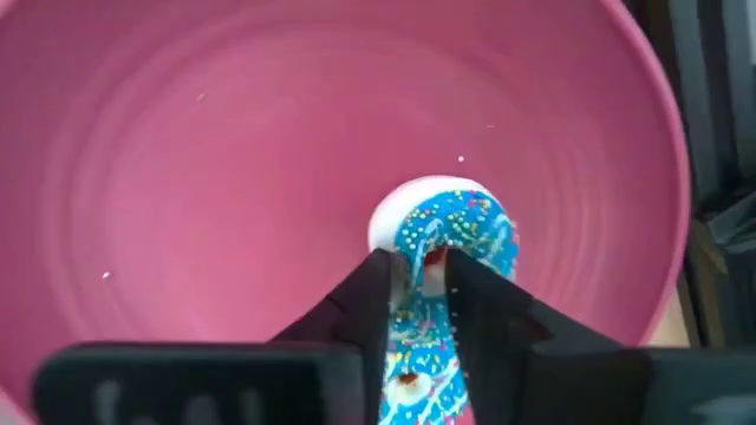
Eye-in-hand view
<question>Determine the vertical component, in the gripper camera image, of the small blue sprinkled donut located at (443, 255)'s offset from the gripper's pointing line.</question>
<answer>0.3 in up.</answer>
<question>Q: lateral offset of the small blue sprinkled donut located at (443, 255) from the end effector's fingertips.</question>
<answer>0.3 in to the right.</answer>
